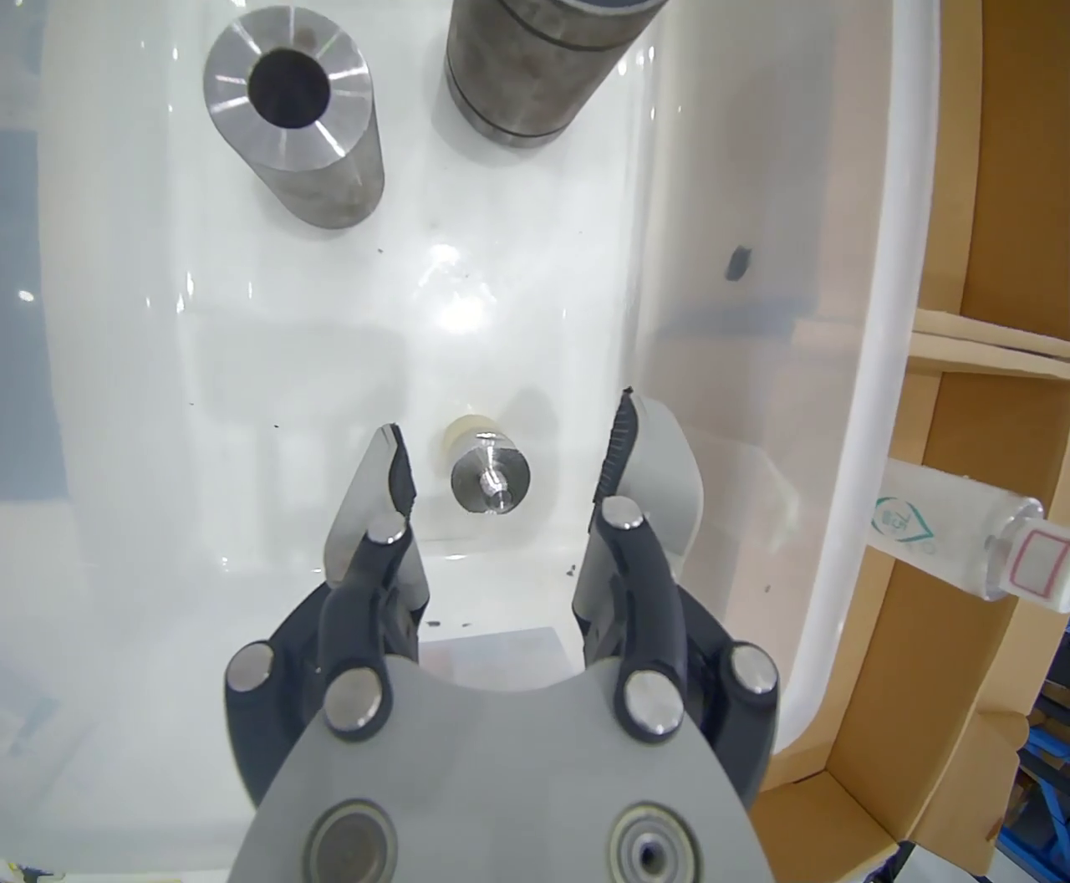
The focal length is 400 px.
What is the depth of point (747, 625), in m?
0.118
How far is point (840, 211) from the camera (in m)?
0.088
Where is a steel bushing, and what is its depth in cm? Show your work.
Position in the image: (292, 126)
Opposite edges: (248, 165), (365, 60)
Apparent size = √((365 − 248)² + (165 − 60)²) = 157 px
Physical size ≈ 3.7 cm
Depth = focal length × physical size / apparent size = 400 × 3.7 / 157 = 9.4 cm
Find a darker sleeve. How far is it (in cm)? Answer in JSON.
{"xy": [542, 58], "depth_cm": 9.7}
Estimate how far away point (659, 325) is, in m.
0.156
